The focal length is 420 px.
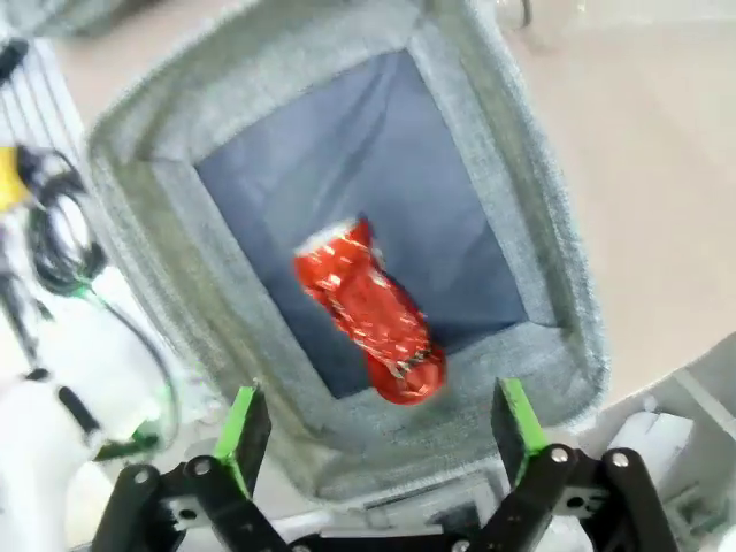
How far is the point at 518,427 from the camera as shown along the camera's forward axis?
108mm

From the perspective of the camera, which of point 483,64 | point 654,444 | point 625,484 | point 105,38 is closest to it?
point 625,484

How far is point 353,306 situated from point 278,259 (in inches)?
2.86

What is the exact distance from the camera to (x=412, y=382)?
0.849 ft

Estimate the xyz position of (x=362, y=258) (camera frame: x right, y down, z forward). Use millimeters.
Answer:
(-3, -14, 232)

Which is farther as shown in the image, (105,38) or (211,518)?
(105,38)

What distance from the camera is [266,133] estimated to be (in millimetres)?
251

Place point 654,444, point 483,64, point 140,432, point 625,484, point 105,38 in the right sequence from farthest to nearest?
point 654,444 > point 140,432 > point 105,38 > point 483,64 > point 625,484

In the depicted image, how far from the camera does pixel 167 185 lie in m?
0.253

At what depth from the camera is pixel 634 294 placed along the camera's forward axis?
292 mm

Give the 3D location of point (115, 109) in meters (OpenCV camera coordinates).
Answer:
(-0.131, -0.091, 0.175)

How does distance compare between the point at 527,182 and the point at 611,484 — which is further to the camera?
the point at 527,182

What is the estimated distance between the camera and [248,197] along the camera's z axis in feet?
0.872

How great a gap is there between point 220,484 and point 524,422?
0.272 ft

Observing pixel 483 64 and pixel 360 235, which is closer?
pixel 483 64

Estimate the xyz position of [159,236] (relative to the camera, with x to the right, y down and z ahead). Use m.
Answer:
(-0.127, -0.029, 0.230)

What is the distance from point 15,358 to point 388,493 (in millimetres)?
551

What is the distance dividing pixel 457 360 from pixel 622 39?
273mm

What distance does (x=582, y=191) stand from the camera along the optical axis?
266mm

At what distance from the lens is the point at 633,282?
0.945 feet

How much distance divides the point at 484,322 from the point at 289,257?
144mm

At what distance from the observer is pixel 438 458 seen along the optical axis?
0.259 meters

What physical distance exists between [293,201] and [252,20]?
12.2 centimetres
